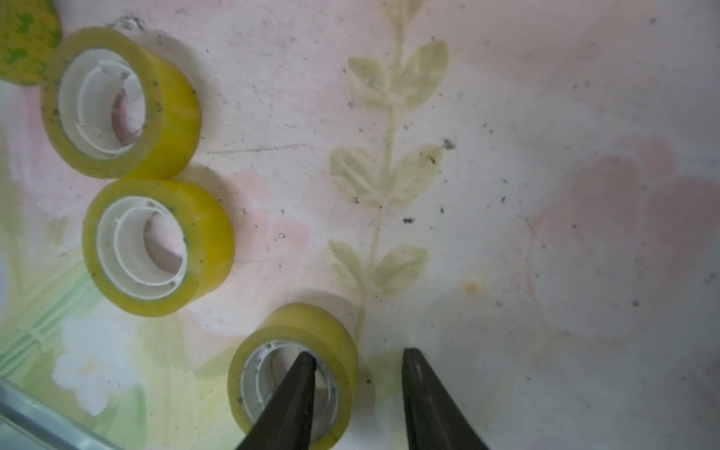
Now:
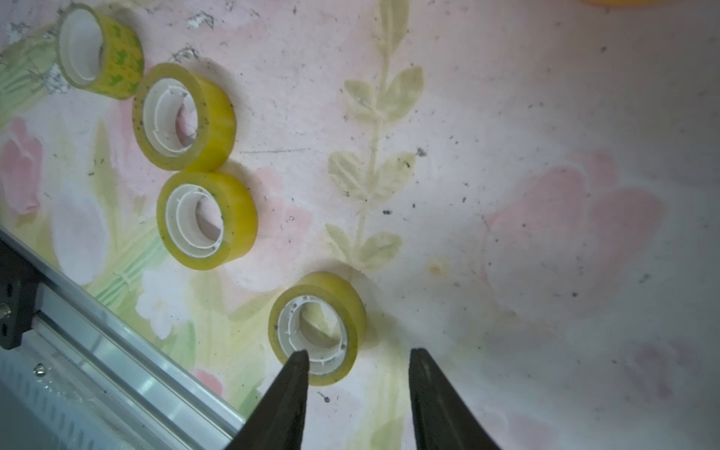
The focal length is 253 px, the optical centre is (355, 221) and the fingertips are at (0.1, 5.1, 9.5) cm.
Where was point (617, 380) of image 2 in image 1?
[687, 400]
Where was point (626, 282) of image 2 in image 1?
[690, 286]
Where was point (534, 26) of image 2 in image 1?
out of view
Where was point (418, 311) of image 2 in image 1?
[452, 341]
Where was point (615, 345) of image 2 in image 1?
[683, 358]
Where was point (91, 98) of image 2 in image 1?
out of view
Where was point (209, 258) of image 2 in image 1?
[166, 299]
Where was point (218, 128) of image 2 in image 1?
[176, 119]
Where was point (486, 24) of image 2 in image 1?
out of view
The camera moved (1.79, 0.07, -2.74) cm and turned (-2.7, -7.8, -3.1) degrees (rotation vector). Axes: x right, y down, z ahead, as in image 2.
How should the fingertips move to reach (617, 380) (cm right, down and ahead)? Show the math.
Same point in image 1: (687, 400)
Lens distortion: small
Corrected for the turn = (687, 400) rotated by (2.7, 7.8, 3.1) degrees = (772, 441)
Disparity in x = 772 - 617 = 155 px
Pixels from centre = 772 - 355 = 417 px
Depth = (focal length * move right - pixels from centre * move ahead) / disparity = (253 * 1.79 - 417 * (-2.74)) / 155 = (452.87 - (-1142.58)) / 155 = 1595.45 / 155 = 10.3 cm
Right of the camera: about 10.7 cm
Down from the camera: about 6.1 cm
From the fingertips = (right, down, depth) - fingertips = (10.7, 6.1, 10.3) - (0.1, 5.1, 9.5) = (10.6, 1.0, 0.8) cm
Between the fingers? no
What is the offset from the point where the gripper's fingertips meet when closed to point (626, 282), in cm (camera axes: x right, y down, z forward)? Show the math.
Same point in image 1: (690, 286)
Lens distortion: small
Corrected for the turn = (690, 286) rotated by (2.7, 7.8, 3.1) degrees = (795, 310)
Disparity in x = 795 - 626 = 169 px
Pixels from centre = 795 - 355 = 440 px
Depth = (focal length * move right - pixels from centre * move ahead) / disparity = (253 * 1.79 - 440 * (-2.74)) / 169 = (452.87 - (-1205.6)) / 169 = 1658.47 / 169 = 9.8 cm
Right of the camera = (x - centre x) * depth / focal length = (626 - 355) * 9.8 / 253 = 10.5 cm
Down from the camera = (y - centre y) * depth / focal length = (282 - 221) * 9.8 / 253 = 2.4 cm
From the fingertips = (right, down, depth) - fingertips = (10.5, 2.4, 9.8) - (0.1, 5.1, 9.5) = (10.4, -2.7, 0.3) cm
Between the fingers? no
